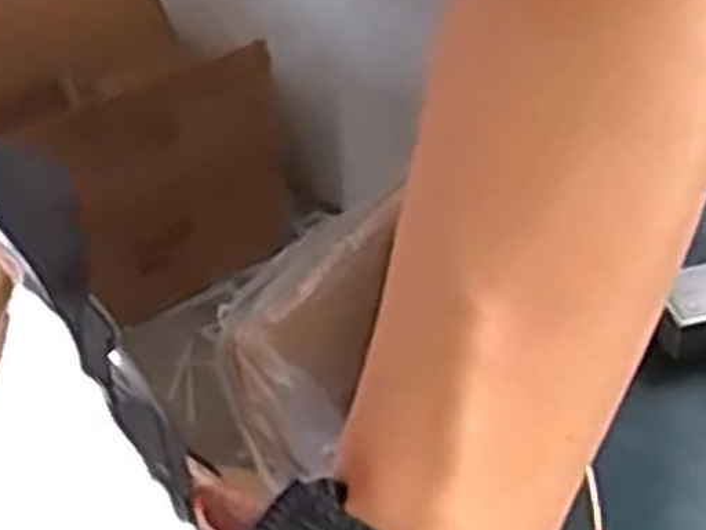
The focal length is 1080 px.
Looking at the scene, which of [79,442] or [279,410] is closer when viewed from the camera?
[79,442]

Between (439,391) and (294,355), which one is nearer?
(439,391)

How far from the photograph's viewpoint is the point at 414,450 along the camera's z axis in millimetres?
187

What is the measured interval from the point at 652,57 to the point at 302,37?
1.30m

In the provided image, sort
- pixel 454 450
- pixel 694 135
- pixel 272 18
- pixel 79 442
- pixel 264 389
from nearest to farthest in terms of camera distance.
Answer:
pixel 454 450, pixel 694 135, pixel 79 442, pixel 264 389, pixel 272 18

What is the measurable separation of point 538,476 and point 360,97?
1280 mm

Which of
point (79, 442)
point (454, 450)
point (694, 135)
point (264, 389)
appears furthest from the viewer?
point (264, 389)

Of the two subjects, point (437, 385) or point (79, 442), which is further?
point (79, 442)

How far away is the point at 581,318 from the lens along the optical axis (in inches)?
7.71

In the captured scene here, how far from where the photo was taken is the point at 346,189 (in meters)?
1.61

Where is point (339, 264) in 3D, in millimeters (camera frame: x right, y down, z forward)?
(-11, -1, 1025)

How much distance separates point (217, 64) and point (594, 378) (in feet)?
4.19

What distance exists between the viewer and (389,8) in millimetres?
1362

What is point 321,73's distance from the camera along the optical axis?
1.49 m

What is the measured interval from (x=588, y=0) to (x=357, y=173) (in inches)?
53.54

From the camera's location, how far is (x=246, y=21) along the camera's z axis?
1543 mm

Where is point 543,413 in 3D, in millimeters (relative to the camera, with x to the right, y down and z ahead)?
(34, 27, 192)

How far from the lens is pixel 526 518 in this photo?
19.2 cm

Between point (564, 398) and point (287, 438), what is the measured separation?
796mm

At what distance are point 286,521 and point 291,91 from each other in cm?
144.1

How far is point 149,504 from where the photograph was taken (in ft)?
1.34

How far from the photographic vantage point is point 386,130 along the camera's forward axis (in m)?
1.43

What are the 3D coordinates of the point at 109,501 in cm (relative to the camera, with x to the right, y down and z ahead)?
(-8.3, 8.2, 39.3)
